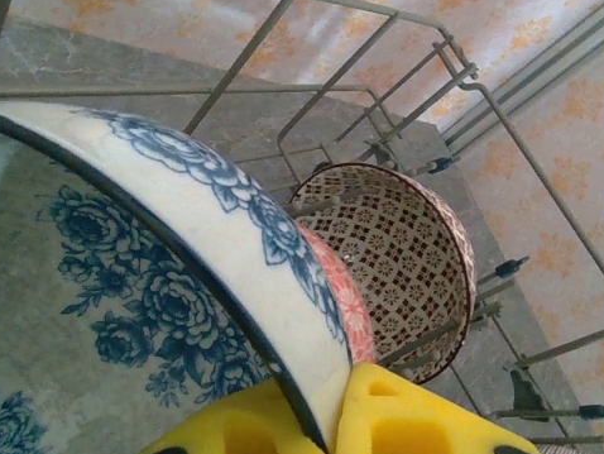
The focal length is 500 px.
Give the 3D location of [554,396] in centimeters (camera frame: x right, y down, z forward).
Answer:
(25.4, 17.1, 48.5)

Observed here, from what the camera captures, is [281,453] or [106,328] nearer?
[281,453]

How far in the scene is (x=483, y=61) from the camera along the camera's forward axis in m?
0.550

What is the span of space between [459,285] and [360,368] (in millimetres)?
143

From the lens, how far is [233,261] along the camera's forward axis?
0.220 feet

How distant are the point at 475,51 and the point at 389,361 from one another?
410 millimetres

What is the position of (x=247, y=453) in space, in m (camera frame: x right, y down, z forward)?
(-0.008, 0.033, 0.073)

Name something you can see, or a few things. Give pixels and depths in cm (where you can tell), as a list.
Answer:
- rack (306, 3)
- blue bowl (94, 286): 14.4 cm
- pink bowl (353, 311)

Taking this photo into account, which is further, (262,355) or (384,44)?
(384,44)

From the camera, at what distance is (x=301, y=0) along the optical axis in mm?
394

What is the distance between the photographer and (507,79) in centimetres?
59.8

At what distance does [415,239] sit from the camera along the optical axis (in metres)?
0.235

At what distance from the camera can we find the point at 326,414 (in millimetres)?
71

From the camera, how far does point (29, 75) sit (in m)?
0.311

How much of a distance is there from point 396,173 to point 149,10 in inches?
9.64

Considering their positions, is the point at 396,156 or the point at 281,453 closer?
the point at 281,453

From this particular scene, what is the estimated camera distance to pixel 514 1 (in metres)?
0.473

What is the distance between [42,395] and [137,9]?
0.987 ft
